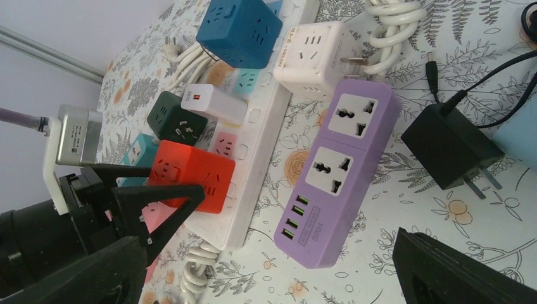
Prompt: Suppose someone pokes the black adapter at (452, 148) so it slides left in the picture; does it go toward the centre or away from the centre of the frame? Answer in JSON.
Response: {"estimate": "toward the centre"}

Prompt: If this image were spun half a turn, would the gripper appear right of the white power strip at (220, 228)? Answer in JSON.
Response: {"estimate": "no"}

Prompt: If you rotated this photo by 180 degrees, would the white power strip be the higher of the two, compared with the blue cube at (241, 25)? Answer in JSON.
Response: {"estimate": "yes"}

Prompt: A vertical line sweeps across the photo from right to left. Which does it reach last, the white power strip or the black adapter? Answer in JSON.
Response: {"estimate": "the white power strip"}

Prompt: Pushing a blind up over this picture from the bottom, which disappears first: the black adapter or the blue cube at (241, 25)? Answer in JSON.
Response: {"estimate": "the black adapter"}

